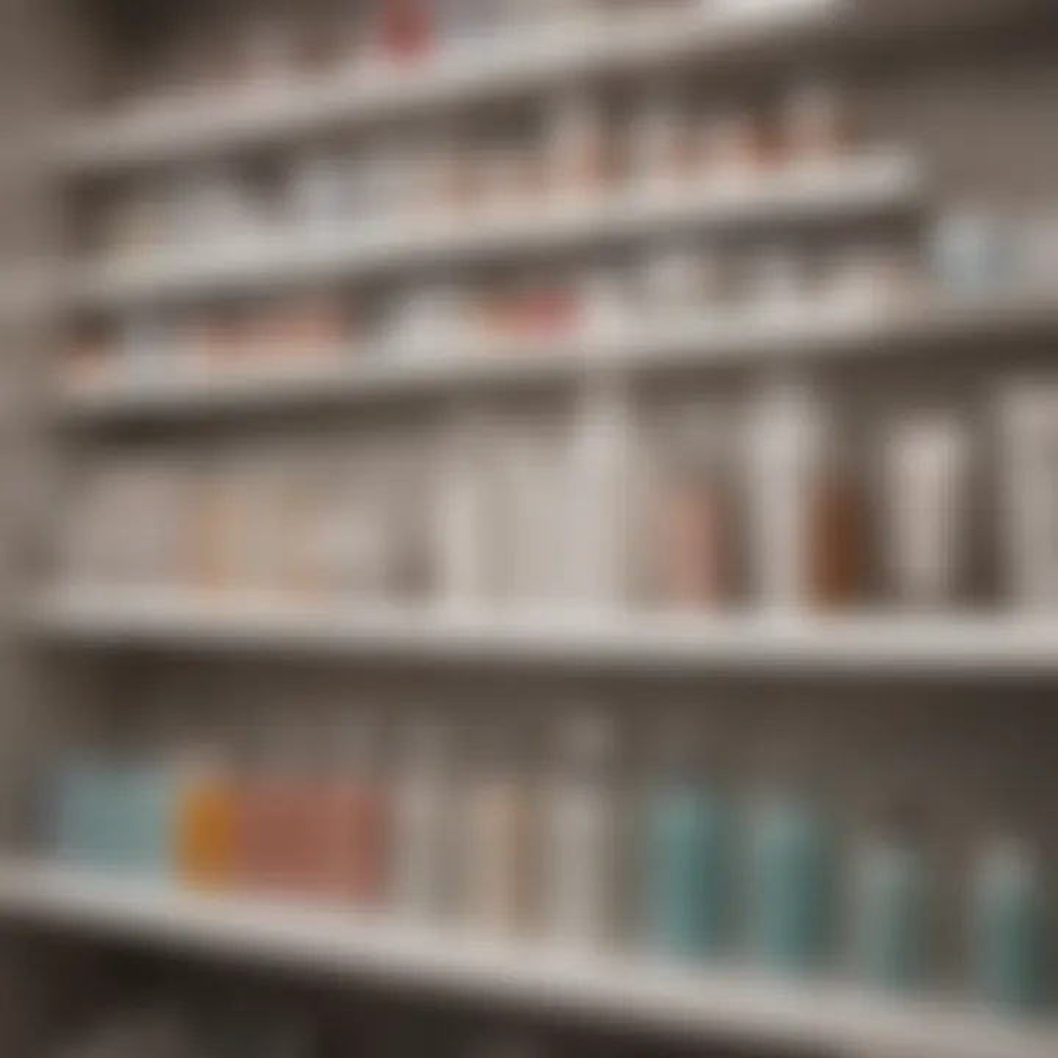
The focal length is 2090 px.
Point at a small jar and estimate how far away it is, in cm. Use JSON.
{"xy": [813, 125], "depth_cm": 188.8}
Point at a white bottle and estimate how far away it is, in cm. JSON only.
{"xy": [783, 490], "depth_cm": 182.2}
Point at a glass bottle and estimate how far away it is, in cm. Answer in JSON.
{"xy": [789, 875], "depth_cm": 177.4}
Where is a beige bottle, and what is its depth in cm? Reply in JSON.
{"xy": [497, 836], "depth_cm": 190.8}
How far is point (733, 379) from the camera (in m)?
1.985
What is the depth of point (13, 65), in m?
2.239
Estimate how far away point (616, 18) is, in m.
1.973
